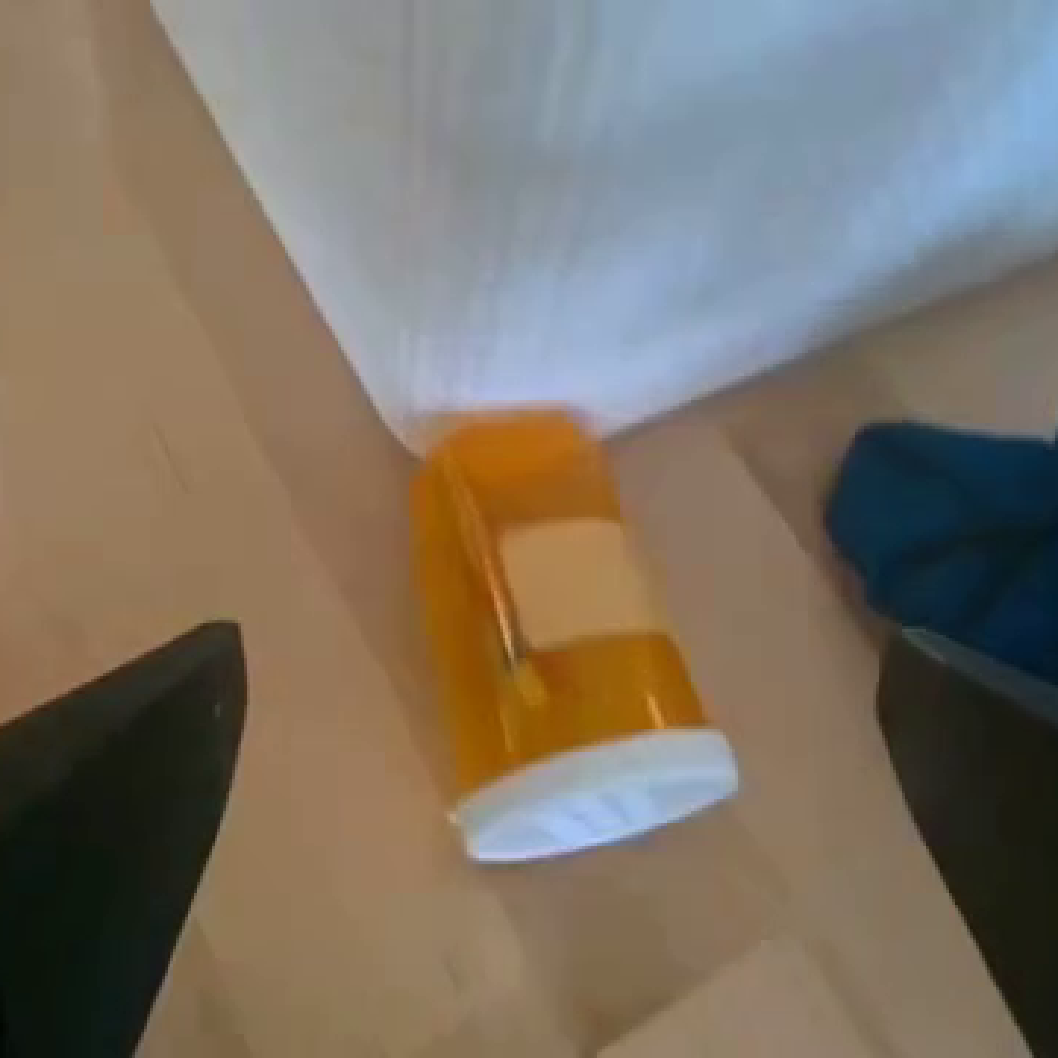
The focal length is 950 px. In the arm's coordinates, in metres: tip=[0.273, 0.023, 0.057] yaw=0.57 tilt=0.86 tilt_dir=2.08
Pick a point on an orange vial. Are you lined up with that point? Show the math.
Orange vial: at (545, 630)
Spot straight below the gripper: (530, 754)
Gap right in the picture ≈ 0.002 m
Gap up in the picture ≈ 0.019 m
Picture right, in the arm's axes = (cos(yaw), sin(yaw)) = (cos(0.57), sin(0.57)) = (0.842, 0.540)
Picture up, in the arm's axes = (-sin(yaw), cos(yaw)) = (-0.540, 0.842)
Move = gap right · picture right + gap up · picture up = 0.002 · (0.842, 0.540) + 0.019 · (-0.540, 0.842) = (-0.009, 0.017) m
Target = tip + move = (0.273, 0.023) + (-0.009, 0.017) = (0.264, 0.040) m
Distance to move = √((-0.009)² + 0.017²) = 0.019 m
Lined up (within 0.02 m)? 0.019 < 0.02, so yes
